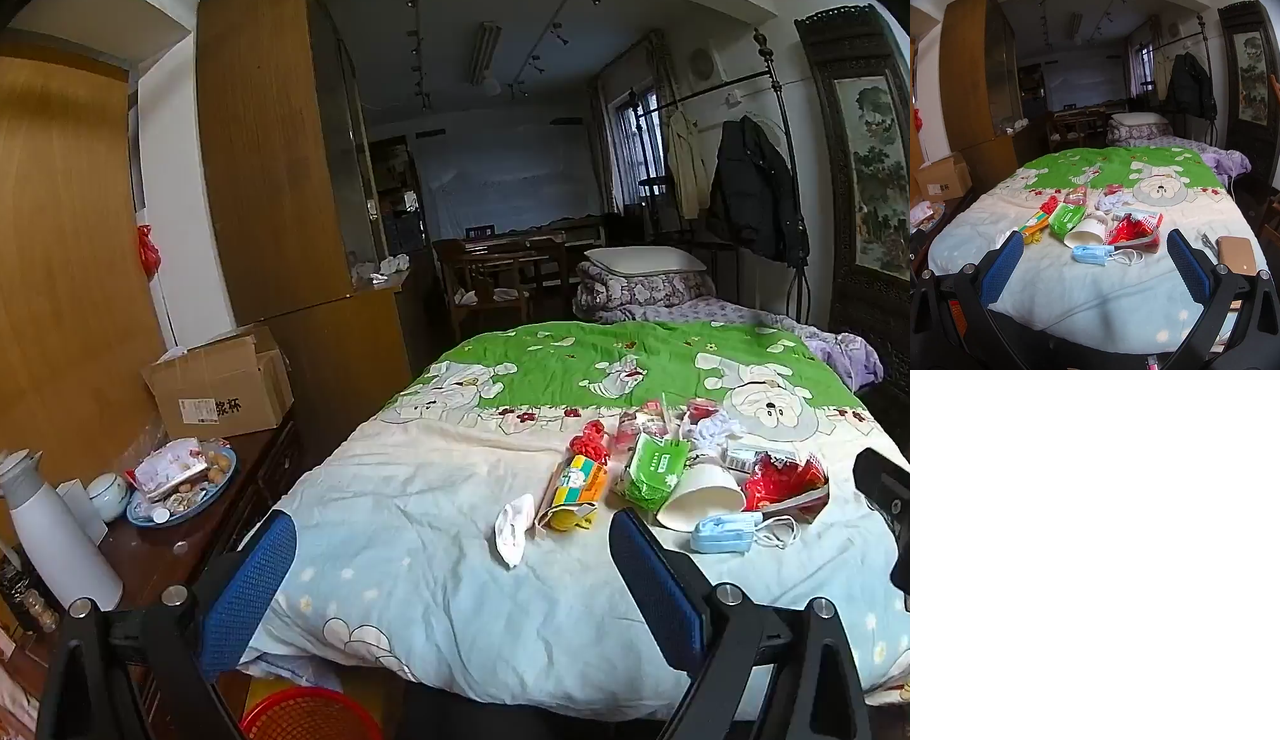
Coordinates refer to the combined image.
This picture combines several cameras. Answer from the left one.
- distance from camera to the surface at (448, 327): 2276 mm.
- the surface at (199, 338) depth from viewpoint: 1119 mm.
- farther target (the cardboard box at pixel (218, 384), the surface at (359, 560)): The cardboard box at pixel (218, 384).
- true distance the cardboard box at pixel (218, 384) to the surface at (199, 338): 332 mm.
